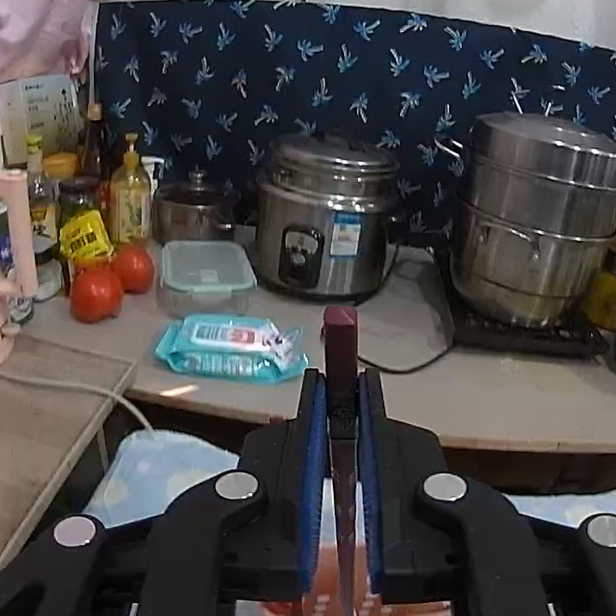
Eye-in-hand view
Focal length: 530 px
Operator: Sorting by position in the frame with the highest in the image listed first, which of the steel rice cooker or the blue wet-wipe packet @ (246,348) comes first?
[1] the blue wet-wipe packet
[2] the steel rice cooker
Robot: [2] the steel rice cooker
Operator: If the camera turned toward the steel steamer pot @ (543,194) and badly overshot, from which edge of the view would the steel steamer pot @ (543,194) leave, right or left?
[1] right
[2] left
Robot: [2] left
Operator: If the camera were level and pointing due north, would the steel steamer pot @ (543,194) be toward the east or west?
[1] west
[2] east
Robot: [2] east
